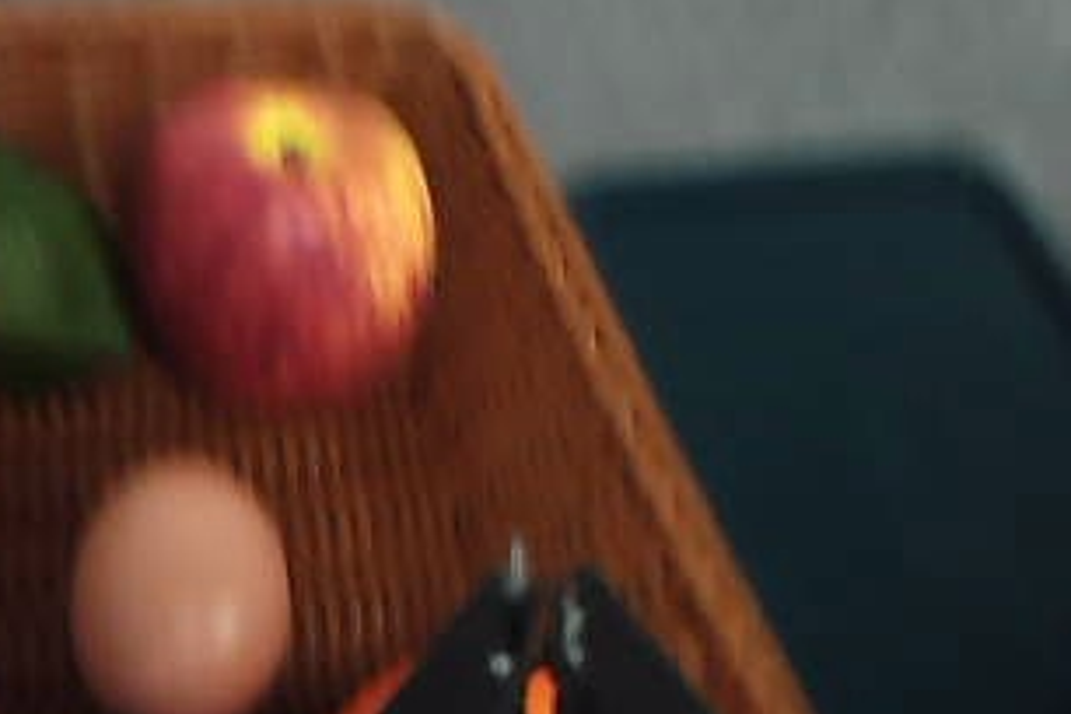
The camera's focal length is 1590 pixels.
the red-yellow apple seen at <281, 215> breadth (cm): 6.8
